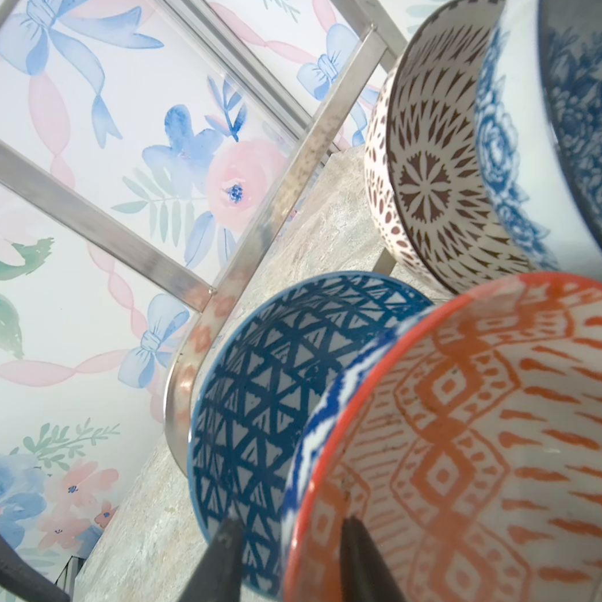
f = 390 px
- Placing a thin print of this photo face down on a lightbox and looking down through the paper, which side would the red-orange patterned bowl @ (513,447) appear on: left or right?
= left
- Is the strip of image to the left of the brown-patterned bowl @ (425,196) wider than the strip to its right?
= yes
